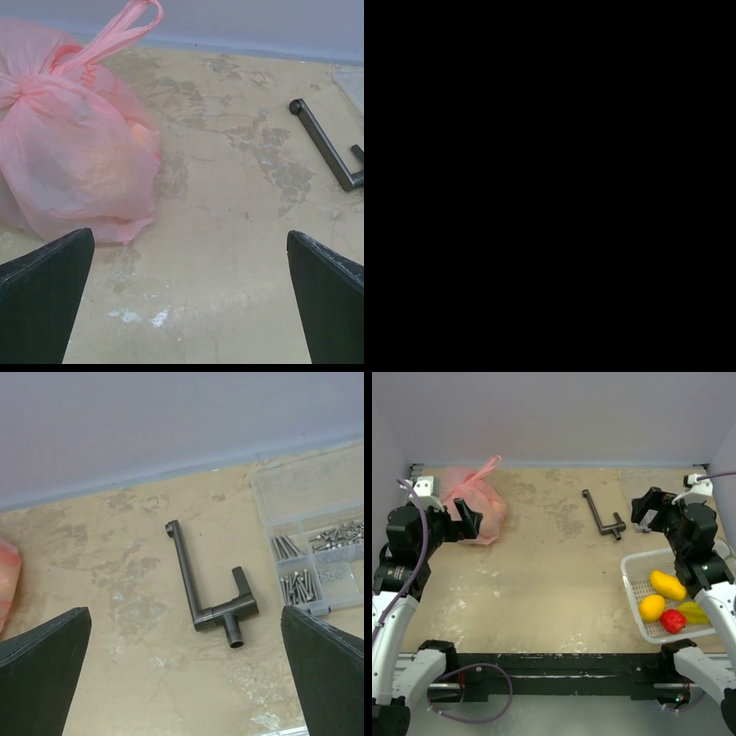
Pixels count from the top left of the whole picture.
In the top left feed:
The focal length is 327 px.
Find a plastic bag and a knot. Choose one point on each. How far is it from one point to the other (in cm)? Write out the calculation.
Plastic bag: at (54, 144), depth ≈ 33.1 cm
Knot: at (23, 90), depth ≈ 33.6 cm
Gap in the image plane ≈ 6.7 cm
Depth gap = 33.6 - 33.1 = 0.5 cm
Distance = √(gap in the image plane² + depth gap²) = √(6.7² + 0.5²) = 6.7 cm
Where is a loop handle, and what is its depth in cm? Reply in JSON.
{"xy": [123, 26], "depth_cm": 37.5}
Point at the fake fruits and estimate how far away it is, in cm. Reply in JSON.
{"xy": [139, 136], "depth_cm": 40.9}
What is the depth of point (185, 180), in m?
0.488
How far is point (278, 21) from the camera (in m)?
0.625
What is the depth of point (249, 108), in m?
0.588
